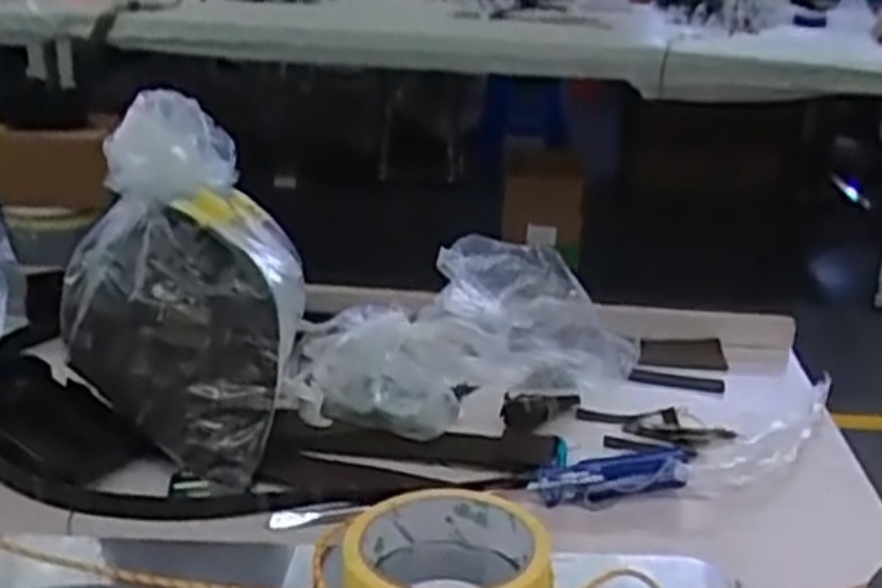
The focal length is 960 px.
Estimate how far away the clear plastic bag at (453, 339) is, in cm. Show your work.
Edge pixels: (287, 393), (590, 299)
Physical span ≈ 19.9 cm
Span in pixels = √((590 − 287)² + (393 − 299)²) = 317 px
Distance = focal length × physical span / span in pixels = 960 × 19.9 / 317 = 60.3 cm
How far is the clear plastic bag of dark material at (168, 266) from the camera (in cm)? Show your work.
Edge pixels: (143, 91), (241, 489)
Physical span ≈ 23.3 cm
Span in pixels = √((241 − 143)² + (489 − 91)²) = 410 px
Distance = focal length × physical span / span in pixels = 960 × 23.3 / 410 = 54.6 cm
